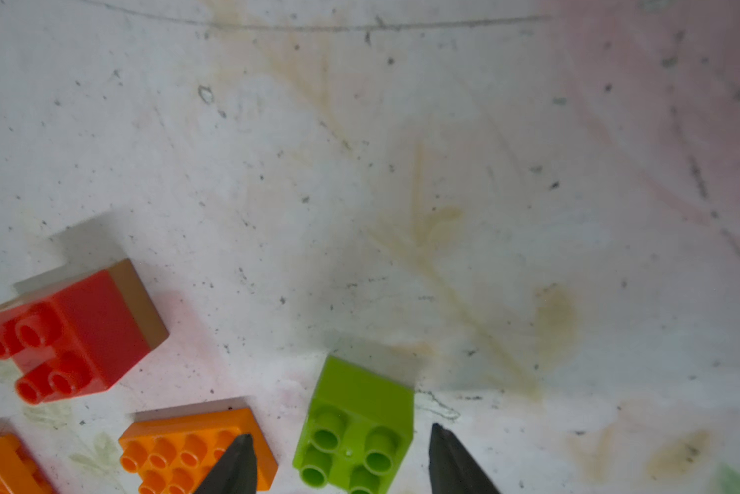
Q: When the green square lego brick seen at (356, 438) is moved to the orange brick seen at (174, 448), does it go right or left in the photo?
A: Left.
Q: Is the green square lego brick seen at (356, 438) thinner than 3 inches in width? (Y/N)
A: Y.
